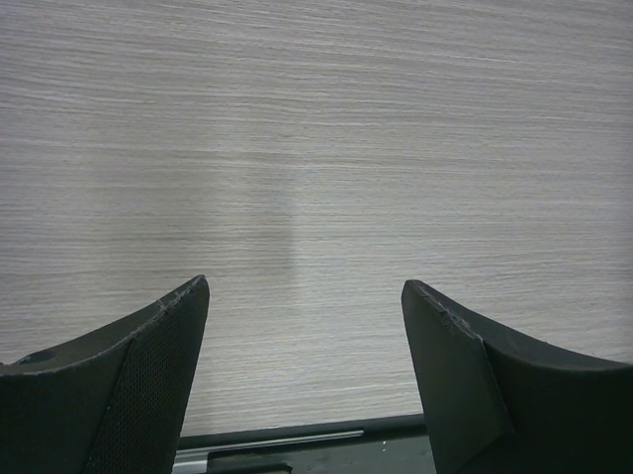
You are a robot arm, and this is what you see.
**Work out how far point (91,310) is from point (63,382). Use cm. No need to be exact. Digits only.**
27

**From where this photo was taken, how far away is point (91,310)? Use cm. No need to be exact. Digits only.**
29

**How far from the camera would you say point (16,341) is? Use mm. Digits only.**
284

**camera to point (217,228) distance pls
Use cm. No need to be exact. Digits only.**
31

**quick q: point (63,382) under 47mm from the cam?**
Nope.

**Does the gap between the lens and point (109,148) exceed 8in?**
Yep.

